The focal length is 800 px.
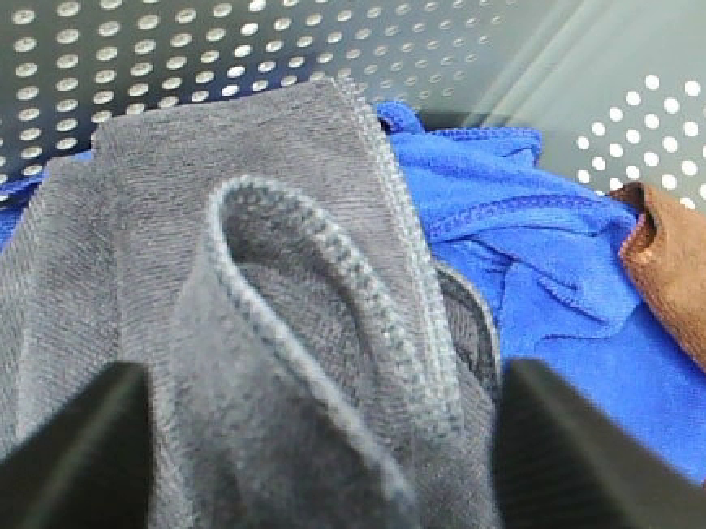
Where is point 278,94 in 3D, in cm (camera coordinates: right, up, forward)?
(-2.1, 4.8, 22.3)

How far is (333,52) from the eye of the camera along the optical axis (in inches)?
9.82

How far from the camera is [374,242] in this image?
193 mm

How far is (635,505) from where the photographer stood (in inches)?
3.25

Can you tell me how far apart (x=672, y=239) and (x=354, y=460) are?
20.1 cm

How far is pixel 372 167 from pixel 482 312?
0.184 feet

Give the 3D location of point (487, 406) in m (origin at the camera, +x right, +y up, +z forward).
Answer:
(0.035, -0.037, 0.213)

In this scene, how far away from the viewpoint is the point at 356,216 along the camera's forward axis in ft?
0.64

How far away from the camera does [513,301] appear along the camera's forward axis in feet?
0.83

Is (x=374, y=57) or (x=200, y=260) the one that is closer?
(x=200, y=260)

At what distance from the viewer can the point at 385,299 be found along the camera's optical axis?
15.9 centimetres

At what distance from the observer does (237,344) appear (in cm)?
11.3

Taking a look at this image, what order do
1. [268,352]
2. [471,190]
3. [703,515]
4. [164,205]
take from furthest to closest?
[471,190] → [164,205] → [268,352] → [703,515]

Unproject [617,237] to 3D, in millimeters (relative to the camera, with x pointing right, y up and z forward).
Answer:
(90, 9, 277)

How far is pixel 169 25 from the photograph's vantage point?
203mm

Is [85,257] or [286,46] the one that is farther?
[286,46]

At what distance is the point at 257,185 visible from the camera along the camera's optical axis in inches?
5.82

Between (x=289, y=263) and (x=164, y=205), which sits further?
(x=164, y=205)

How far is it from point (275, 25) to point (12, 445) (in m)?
0.13

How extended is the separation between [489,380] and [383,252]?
6.2 cm

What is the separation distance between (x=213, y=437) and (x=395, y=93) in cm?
19.2

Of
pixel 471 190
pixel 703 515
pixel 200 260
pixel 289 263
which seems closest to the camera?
pixel 703 515

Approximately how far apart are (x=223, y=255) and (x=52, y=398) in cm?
7.2
